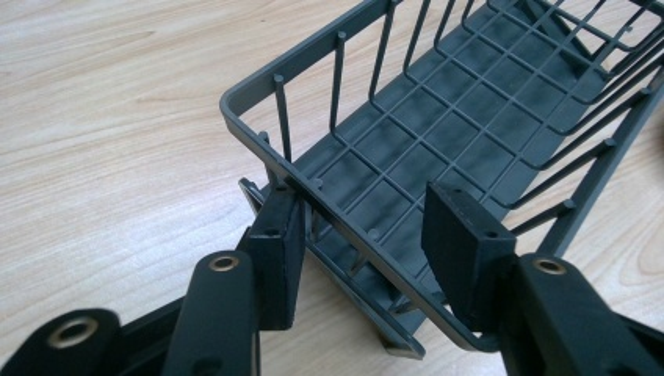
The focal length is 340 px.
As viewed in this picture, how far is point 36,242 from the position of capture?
0.177 meters

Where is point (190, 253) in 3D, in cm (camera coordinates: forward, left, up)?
(18.0, 7.5, -3.4)

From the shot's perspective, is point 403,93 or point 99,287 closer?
point 99,287

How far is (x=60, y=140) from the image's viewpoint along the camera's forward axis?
20.2 centimetres

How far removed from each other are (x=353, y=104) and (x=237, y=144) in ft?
0.260

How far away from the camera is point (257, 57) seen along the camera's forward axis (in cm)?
23.8

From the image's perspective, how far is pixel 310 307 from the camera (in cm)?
17.2

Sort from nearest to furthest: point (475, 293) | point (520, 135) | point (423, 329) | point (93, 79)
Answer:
point (475, 293), point (423, 329), point (520, 135), point (93, 79)

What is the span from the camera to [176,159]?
0.201 m

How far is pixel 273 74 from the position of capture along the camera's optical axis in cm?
8.8

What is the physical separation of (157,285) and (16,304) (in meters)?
0.066

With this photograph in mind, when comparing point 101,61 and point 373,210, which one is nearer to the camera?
point 373,210

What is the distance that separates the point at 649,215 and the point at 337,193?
189mm

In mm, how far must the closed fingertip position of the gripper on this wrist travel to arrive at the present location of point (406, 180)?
76

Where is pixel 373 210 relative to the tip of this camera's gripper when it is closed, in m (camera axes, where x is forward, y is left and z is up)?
(0.062, -0.012, -0.004)

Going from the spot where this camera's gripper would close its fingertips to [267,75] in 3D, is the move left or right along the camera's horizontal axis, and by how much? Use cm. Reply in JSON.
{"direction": "left", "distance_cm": 2.6}

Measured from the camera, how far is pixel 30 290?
16.8cm

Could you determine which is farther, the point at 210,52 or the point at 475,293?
the point at 210,52

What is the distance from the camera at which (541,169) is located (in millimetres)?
189

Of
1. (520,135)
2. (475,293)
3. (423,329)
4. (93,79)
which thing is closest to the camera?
(475,293)

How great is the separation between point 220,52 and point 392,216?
0.168 metres

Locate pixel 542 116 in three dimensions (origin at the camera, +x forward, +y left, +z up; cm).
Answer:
(20.8, -13.0, 4.4)

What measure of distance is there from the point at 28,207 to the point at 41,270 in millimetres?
38

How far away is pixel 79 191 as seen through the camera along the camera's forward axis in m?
0.189

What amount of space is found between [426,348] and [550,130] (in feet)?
0.490

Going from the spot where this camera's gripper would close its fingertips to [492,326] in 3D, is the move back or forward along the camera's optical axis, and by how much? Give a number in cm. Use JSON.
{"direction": "back", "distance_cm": 3.8}

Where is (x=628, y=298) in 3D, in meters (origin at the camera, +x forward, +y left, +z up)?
(0.180, -0.158, -0.059)
